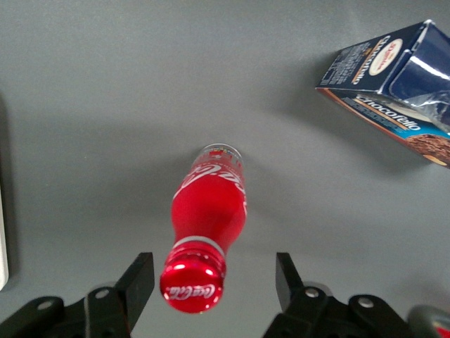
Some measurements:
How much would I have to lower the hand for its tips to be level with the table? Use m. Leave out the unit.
0.148
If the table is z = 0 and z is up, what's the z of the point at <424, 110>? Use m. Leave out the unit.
0.121
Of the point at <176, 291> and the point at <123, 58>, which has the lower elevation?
point at <123, 58>
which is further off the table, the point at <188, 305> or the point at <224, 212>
point at <188, 305>
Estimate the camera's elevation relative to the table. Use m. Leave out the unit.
0.280
